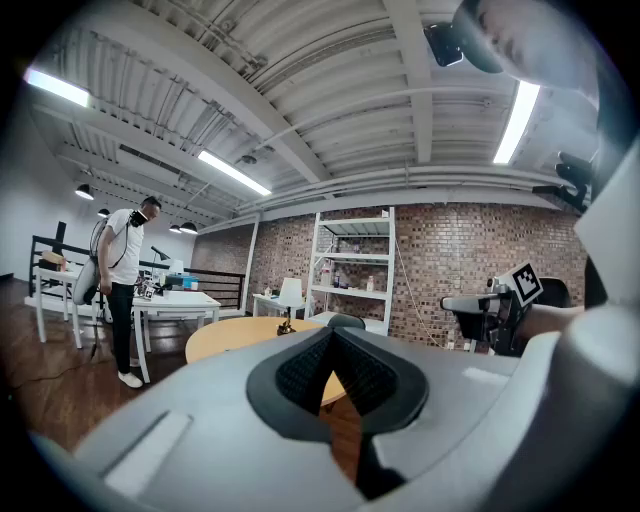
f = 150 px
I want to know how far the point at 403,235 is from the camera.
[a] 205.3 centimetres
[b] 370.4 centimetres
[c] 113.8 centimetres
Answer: a
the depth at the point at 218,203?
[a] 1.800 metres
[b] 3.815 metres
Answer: b
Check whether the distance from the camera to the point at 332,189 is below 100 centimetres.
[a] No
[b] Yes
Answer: a
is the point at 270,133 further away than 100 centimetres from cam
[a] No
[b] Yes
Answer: b
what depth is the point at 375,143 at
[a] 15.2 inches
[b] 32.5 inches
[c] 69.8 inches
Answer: c
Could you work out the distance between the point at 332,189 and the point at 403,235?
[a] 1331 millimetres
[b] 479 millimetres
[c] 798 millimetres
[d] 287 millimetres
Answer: a
